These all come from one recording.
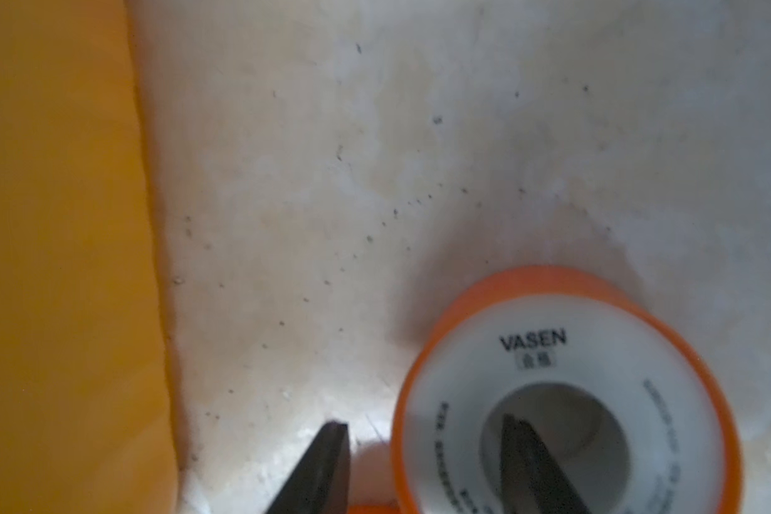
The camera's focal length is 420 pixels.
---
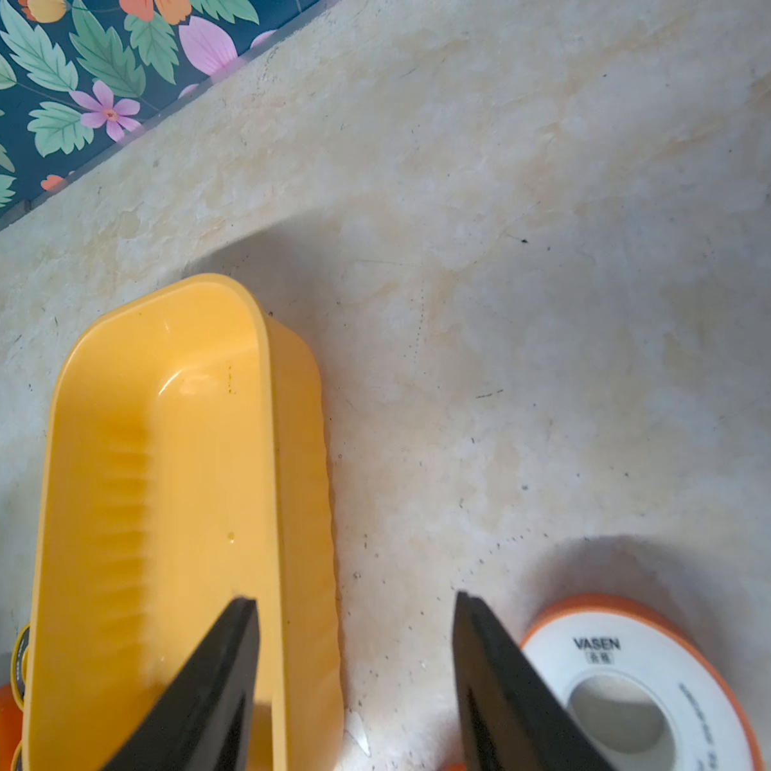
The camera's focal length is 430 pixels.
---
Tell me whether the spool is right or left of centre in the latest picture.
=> right
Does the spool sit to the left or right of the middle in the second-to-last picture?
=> right
